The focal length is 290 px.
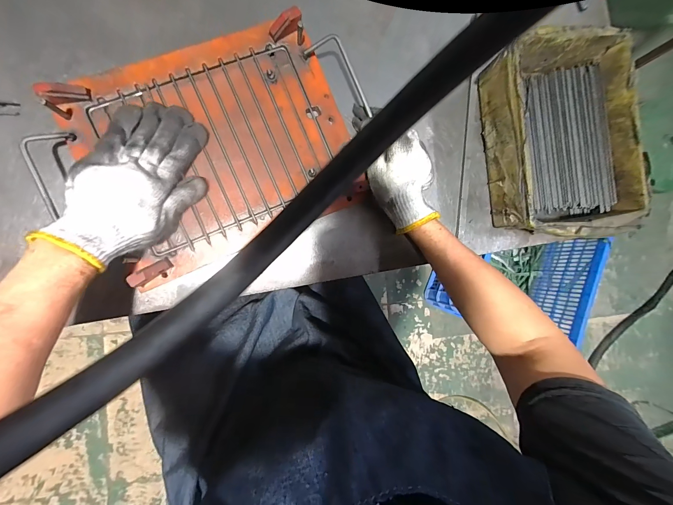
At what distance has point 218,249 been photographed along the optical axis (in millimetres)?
355

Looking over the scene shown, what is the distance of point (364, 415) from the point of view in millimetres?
259

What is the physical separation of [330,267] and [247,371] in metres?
0.210

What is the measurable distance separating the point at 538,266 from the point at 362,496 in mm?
1196

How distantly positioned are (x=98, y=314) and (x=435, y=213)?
0.434m

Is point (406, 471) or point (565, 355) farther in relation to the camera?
point (565, 355)

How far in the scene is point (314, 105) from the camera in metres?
0.370

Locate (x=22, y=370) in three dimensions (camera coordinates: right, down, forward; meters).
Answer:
(-0.234, 0.088, 0.216)

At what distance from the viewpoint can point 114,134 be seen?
12.18 inches

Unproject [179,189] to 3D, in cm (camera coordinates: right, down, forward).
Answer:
(-17.5, -7.0, 32.3)

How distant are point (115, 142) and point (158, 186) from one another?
0.070 meters

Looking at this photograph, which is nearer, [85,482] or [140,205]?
[140,205]

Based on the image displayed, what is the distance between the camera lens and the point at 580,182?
410 millimetres

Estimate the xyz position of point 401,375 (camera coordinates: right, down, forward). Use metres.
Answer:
(0.096, 0.180, 0.426)

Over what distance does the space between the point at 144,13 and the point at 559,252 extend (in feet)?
4.368

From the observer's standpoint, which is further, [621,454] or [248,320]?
[248,320]

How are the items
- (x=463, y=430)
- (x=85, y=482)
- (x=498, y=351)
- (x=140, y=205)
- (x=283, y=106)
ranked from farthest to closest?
(x=85, y=482)
(x=283, y=106)
(x=498, y=351)
(x=140, y=205)
(x=463, y=430)

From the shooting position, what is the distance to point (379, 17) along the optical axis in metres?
0.399

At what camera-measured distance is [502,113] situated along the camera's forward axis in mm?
378

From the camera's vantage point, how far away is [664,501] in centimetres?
16.9

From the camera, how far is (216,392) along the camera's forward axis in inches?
16.91

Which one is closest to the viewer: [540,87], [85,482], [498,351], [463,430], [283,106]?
[463,430]
